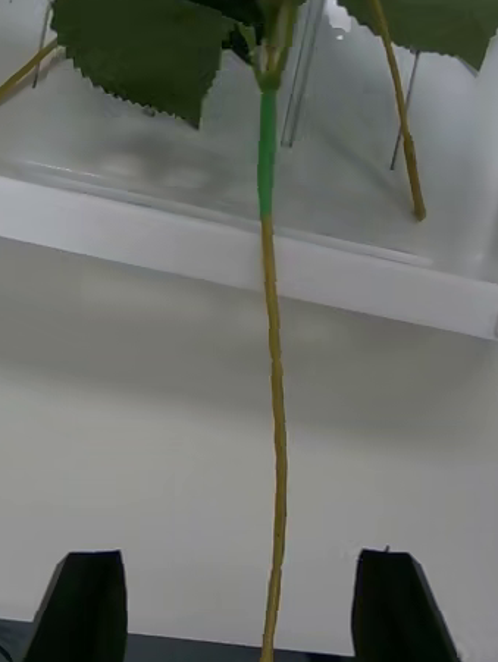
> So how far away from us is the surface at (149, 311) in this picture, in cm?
26.3 centimetres.
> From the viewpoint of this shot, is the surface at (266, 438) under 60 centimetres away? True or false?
True.
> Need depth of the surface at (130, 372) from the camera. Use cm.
26.6 centimetres.
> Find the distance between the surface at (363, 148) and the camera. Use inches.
9.9 inches.
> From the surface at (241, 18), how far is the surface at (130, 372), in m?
0.163 metres.
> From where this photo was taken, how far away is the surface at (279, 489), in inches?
11.0 inches.
